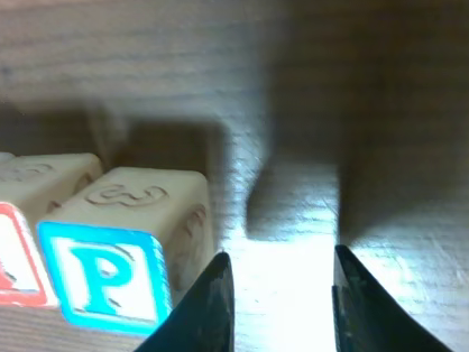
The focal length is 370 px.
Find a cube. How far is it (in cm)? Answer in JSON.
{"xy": [134, 221], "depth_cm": 8.0}
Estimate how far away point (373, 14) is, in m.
0.081
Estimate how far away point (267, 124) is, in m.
0.094
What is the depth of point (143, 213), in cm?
8.3
